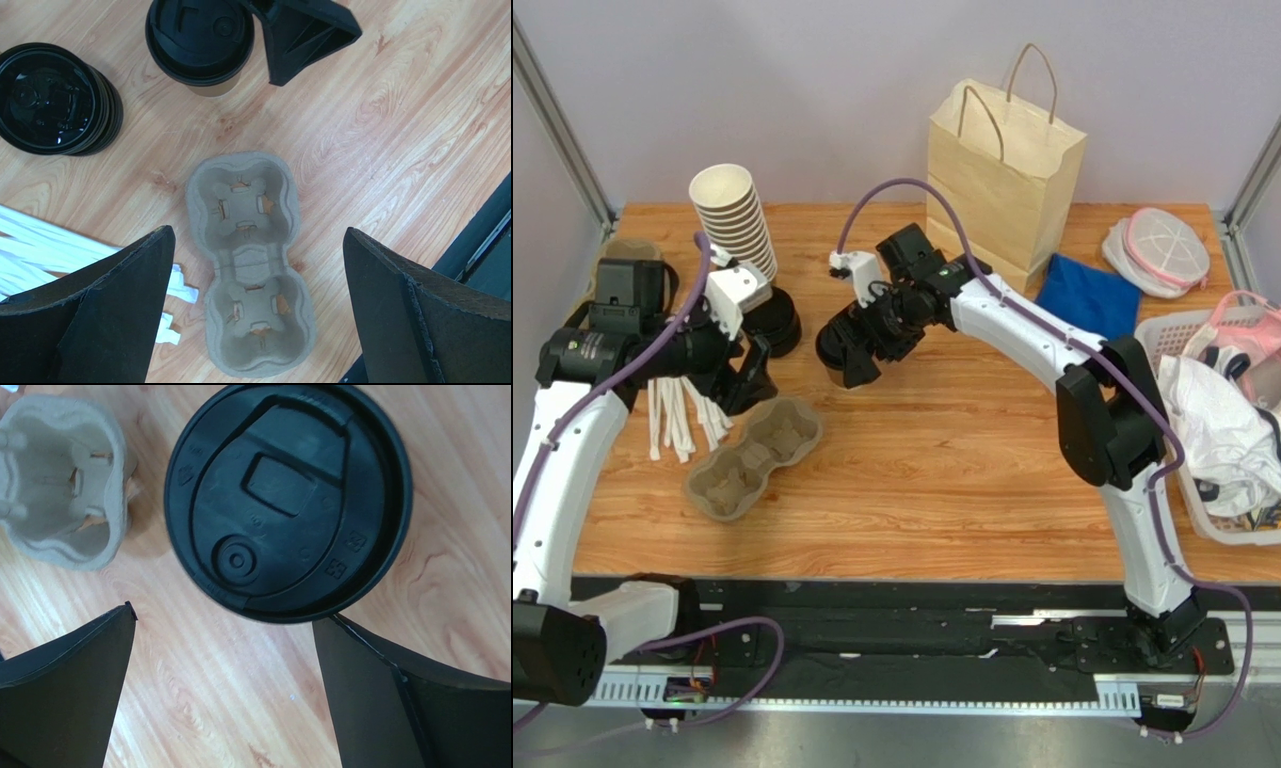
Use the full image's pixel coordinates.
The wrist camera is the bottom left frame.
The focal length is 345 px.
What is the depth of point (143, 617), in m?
0.268
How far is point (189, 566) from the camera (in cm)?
12.3
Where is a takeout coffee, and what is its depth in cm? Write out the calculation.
Pixel: (287, 500)
Edges: (165, 504), (411, 503)
Span in the image = √((411 − 165)² + (504 − 503)²) = 246 px
True span ≈ 7.9 cm
Distance = focal length × true span / span in the image = 345 × 7.9 / 246 = 11.1 cm
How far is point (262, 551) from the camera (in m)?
0.113
